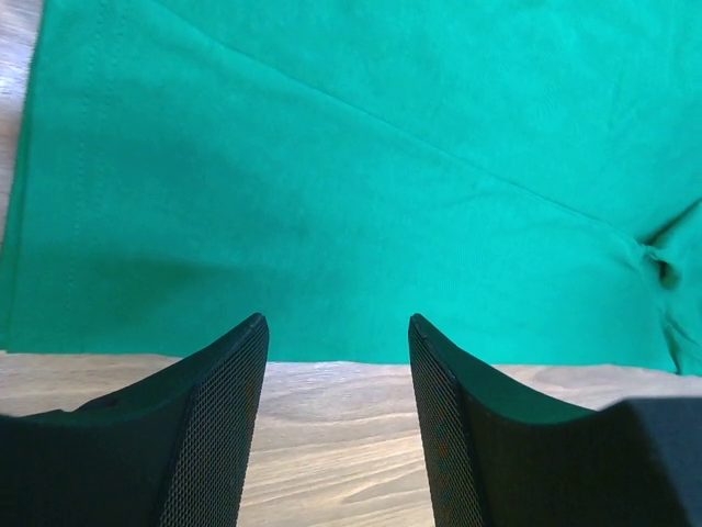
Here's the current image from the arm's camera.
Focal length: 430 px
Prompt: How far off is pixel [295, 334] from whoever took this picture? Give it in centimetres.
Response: about 20.4cm

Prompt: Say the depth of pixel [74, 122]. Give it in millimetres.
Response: about 140mm

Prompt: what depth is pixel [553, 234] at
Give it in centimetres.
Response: about 28.1cm

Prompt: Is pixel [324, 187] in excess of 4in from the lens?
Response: yep

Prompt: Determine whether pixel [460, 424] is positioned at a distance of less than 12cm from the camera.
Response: yep

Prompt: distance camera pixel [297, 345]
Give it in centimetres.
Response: about 20.7cm

